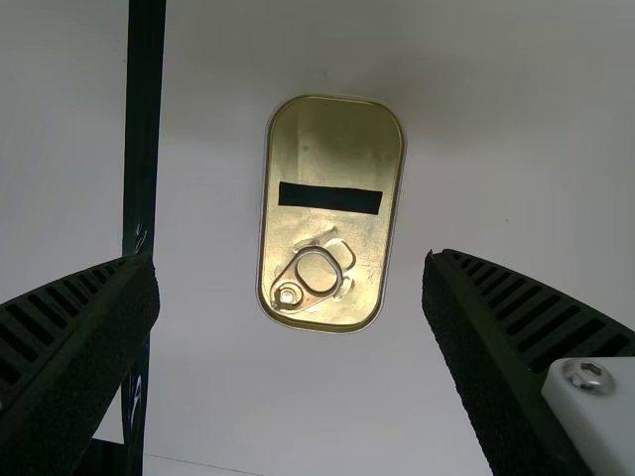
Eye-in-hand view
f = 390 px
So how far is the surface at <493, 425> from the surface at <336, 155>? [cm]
11.4cm.
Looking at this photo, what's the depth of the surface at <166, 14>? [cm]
19.3cm.
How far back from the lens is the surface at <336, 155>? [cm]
15.9cm.
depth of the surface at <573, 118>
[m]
0.193m.
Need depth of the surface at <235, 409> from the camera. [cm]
24.4cm.
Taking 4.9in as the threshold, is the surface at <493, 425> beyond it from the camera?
No.
